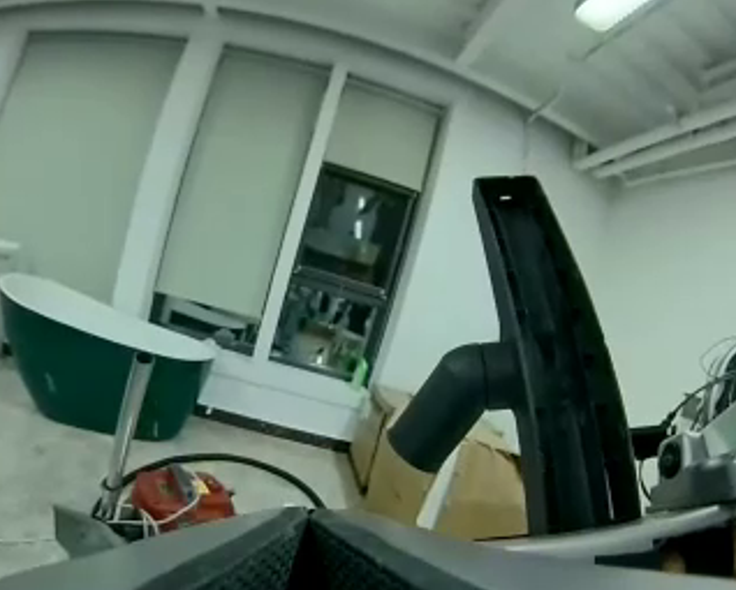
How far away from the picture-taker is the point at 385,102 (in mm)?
2394

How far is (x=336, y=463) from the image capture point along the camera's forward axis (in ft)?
6.581

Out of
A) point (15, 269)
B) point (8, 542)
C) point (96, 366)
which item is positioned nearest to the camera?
point (8, 542)

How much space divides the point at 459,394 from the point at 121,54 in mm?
3097

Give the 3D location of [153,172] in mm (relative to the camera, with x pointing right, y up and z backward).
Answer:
(-1315, 816, -1916)

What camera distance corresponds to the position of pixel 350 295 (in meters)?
2.449

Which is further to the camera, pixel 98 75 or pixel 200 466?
pixel 98 75

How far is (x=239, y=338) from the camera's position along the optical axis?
2.316 meters

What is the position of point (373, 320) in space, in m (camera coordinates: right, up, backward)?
(0.044, -0.179, -2.498)

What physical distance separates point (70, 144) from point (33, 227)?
654mm

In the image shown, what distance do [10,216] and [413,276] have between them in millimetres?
2905

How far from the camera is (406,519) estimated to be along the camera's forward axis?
3.893ft

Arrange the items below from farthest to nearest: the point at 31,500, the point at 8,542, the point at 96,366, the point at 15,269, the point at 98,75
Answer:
the point at 98,75 > the point at 15,269 > the point at 96,366 > the point at 31,500 > the point at 8,542

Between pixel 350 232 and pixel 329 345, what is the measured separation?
0.808 meters

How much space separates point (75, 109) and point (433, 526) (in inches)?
128.88

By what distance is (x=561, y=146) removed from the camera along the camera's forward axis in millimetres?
2514

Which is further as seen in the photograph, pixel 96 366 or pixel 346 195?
pixel 346 195

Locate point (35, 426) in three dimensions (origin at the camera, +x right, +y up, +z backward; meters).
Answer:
(-1.575, -0.609, -1.141)

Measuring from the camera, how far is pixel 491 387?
17.8 cm

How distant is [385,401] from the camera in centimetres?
182.9

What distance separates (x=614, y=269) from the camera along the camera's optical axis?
8.003 ft

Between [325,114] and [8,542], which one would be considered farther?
[325,114]

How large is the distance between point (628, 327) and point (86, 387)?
3.259m
